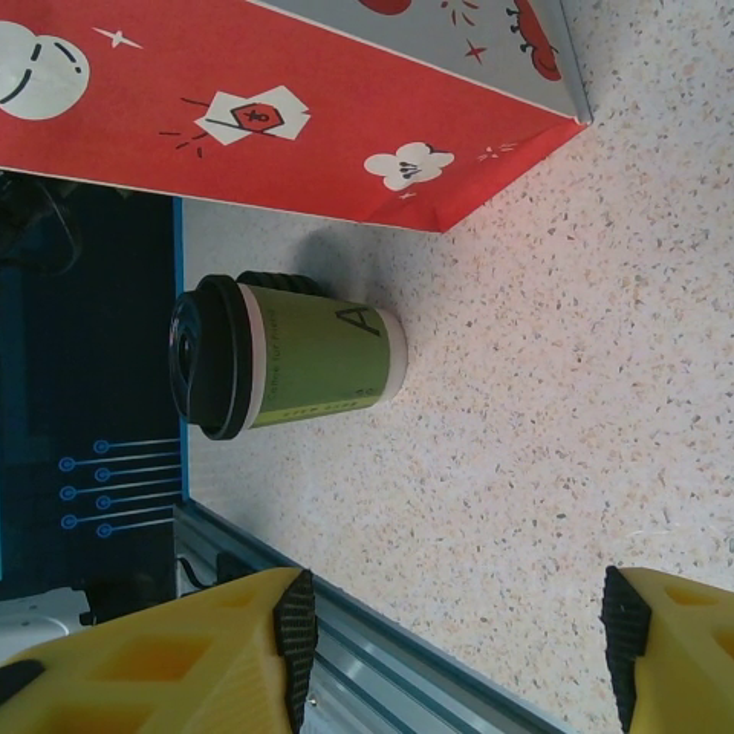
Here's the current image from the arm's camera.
How far is the dark green white-rimmed cup at (257,355) laterally from where the fingertips are? Answer in metres.
0.097 to the left
How much more must the gripper move forward for its fingers to be level with the black lid at (210,343)? Answer in metres. Just the number.
0.199
Is the black lid at (210,343) left or right of the robot hand?
left
From the tips of the fingers, how far forward along the approach axis is the dark green white-rimmed cup at (257,355)? Answer in metres. Just the number.
0.201
